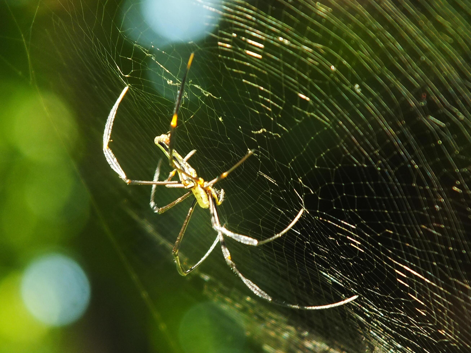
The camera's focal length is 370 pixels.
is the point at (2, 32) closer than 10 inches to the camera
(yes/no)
Yes.
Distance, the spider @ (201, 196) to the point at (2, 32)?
3.9 inches.
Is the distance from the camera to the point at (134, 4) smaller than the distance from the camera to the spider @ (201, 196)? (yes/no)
Yes.
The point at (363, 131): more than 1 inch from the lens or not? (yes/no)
Yes.
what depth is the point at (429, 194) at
3.2 inches.
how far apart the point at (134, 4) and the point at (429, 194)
3.2 inches.
